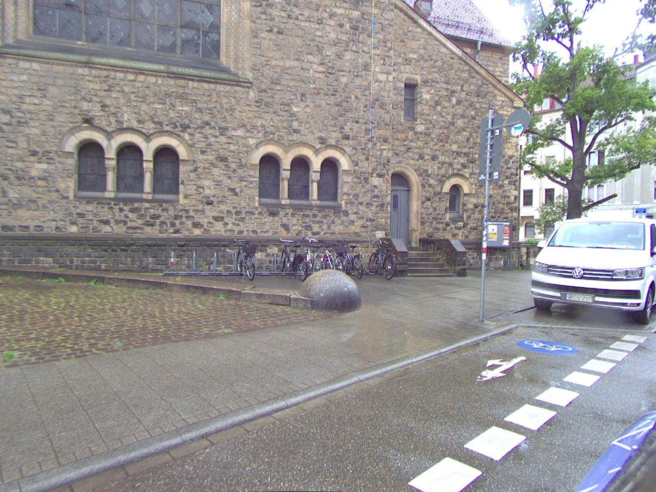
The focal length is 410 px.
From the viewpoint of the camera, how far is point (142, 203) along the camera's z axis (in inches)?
459

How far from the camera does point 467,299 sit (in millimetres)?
9253

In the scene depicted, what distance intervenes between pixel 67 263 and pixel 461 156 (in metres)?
14.4

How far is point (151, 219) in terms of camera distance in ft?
38.4

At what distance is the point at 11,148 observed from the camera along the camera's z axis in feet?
34.3

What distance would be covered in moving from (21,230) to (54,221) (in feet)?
2.78

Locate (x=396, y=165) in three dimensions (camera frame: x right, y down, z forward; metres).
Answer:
(2.59, -2.97, 15.67)

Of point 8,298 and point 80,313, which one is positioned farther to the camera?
point 8,298

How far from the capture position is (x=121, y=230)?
37.6ft

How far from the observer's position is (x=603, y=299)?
7.56 m

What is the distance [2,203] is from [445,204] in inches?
579

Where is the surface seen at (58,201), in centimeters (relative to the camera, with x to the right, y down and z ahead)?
(-757, -118, 1089)

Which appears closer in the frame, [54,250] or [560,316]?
[560,316]

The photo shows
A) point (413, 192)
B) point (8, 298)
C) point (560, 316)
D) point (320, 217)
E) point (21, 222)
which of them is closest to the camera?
point (8, 298)

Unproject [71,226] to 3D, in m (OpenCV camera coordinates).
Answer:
(-7.22, -0.53, 10.97)

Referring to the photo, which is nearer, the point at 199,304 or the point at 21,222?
the point at 199,304

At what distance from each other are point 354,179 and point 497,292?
19.0 feet

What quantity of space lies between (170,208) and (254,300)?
17.9ft

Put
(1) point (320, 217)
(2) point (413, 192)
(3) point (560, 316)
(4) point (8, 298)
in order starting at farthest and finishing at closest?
(2) point (413, 192)
(1) point (320, 217)
(3) point (560, 316)
(4) point (8, 298)

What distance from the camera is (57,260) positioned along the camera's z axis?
1080 centimetres

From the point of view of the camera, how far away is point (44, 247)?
10.6 meters

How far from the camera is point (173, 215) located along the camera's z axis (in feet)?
39.2

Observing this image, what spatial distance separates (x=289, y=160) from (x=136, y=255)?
548cm
